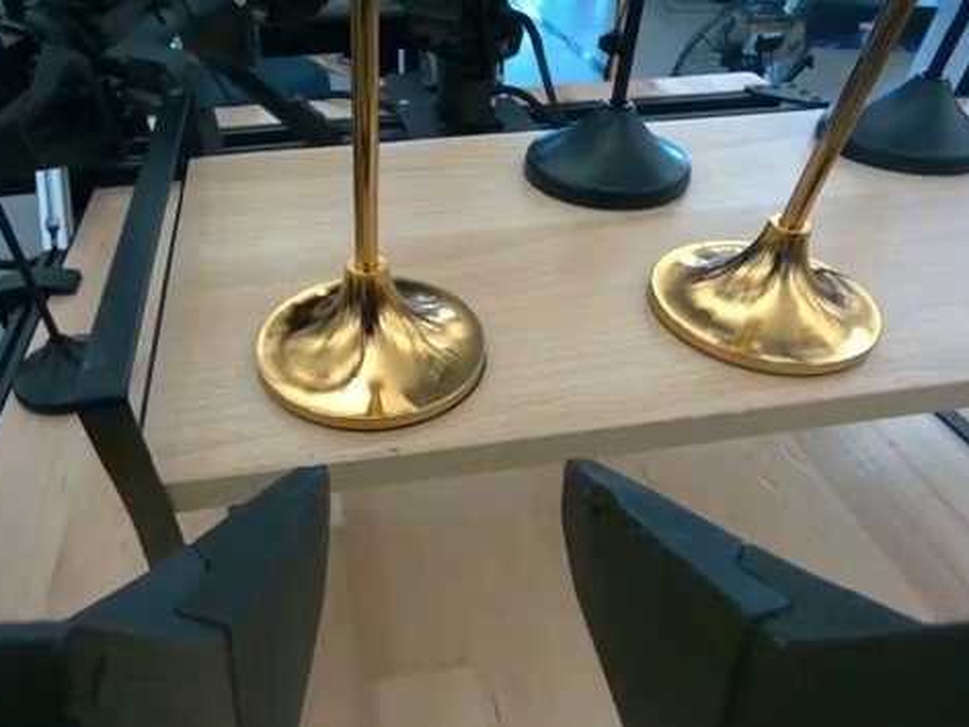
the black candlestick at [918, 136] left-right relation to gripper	Right
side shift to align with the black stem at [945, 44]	Right by 24.8 cm
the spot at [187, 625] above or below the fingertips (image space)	Below
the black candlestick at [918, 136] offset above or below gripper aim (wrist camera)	Up by 5.2 cm
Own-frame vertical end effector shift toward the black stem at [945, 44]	Up
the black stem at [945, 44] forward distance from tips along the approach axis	24.6 cm
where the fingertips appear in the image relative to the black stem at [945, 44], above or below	Below
